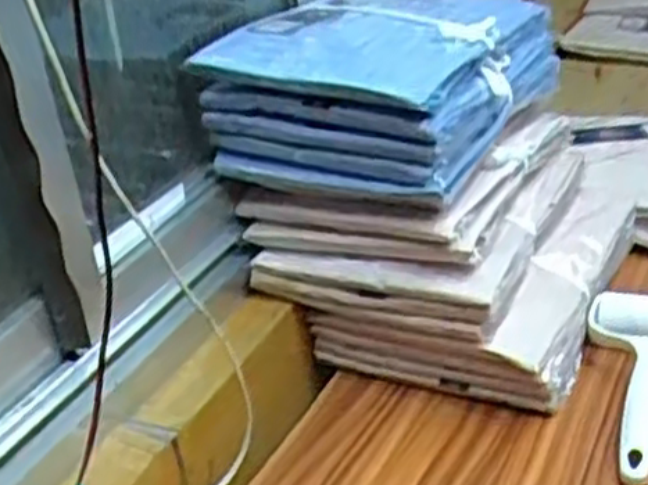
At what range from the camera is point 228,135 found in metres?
0.798

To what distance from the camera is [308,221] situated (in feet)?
2.681

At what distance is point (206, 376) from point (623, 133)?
22.07 inches

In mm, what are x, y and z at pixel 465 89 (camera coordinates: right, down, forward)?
(111, -120, 766)

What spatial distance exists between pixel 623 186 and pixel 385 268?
0.311m

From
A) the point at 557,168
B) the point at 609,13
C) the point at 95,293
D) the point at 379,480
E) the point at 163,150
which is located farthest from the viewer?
the point at 609,13

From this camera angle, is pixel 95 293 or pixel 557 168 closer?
pixel 95 293

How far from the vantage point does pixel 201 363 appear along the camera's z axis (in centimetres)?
75.8

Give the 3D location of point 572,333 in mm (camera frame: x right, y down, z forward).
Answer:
(203, 74, 796)

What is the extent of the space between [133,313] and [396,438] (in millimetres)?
230

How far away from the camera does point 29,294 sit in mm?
680

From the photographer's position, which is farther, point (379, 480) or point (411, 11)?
point (411, 11)

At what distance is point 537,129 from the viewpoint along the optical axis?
892mm

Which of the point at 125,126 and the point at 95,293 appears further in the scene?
the point at 125,126

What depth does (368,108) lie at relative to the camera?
71.5 centimetres

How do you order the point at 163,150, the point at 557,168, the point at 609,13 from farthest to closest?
the point at 609,13 → the point at 557,168 → the point at 163,150

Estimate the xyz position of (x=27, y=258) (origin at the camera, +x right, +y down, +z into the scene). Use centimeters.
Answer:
(-20.0, 1.1, 66.7)

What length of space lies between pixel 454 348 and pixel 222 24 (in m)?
0.345

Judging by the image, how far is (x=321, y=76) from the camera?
0.722 m

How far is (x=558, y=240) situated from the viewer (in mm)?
859

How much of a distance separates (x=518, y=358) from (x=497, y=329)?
2.9 centimetres

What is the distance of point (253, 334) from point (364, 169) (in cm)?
16.2

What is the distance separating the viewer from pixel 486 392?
788 millimetres
